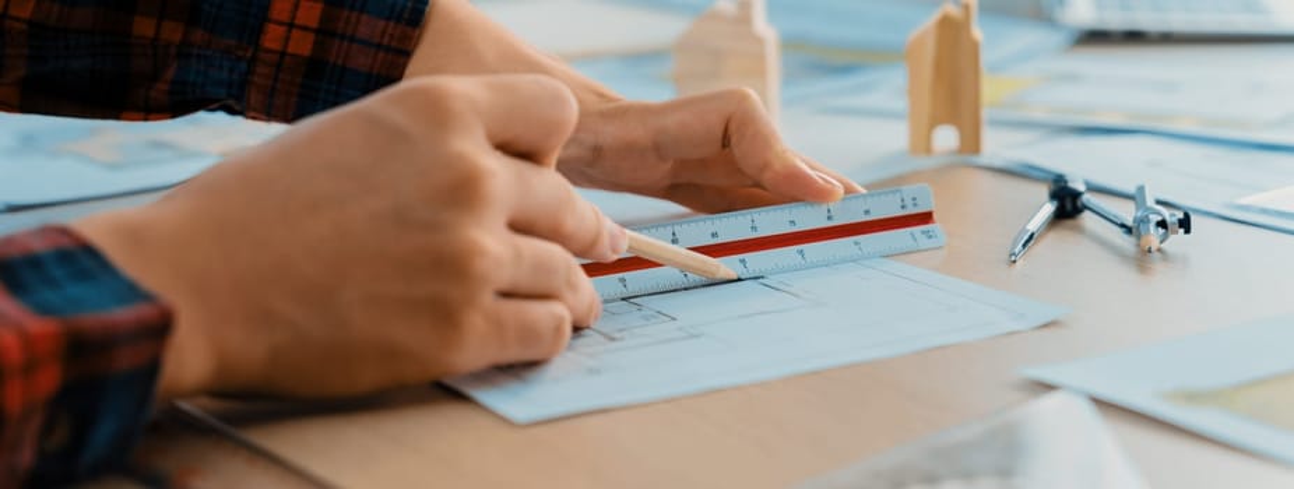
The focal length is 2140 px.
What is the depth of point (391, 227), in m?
0.539
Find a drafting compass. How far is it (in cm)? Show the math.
Location: (1079, 201)
Edge pixels: (1034, 213), (1189, 220)
Span in the image = sqrt((1189 - 1034)^2 + (220 - 213)^2) = 155 px
True span: about 5.0 cm
Distance = focal length * true span / span in the image = 2140 * 5.0 / 155 = 69.0 cm
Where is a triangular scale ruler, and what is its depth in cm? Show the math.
Location: (781, 241)
Edge pixels: (586, 271), (932, 213)
Span in the image = sqrt((932 - 586)^2 + (271 - 213)^2) = 351 px
True span: about 11.2 cm
Distance = focal length * true span / span in the image = 2140 * 11.2 / 351 = 68.3 cm
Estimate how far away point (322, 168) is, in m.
0.538
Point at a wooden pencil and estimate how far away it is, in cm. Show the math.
Location: (678, 257)
Edge pixels: (629, 241), (737, 277)
Span in the image = sqrt((737 - 629)^2 + (277 - 241)^2) = 114 px
True span: about 3.3 cm
Distance = focal length * true span / span in the image = 2140 * 3.3 / 114 = 61.9 cm
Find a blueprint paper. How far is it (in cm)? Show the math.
Location: (753, 336)
Edge pixels: (452, 386), (1059, 310)
Span in the image = sqrt((1059 - 452)^2 + (386 - 310)^2) = 612 px
True span: about 17.1 cm
Distance = focal length * true span / span in the image = 2140 * 17.1 / 612 = 59.8 cm
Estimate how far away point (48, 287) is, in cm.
50.2
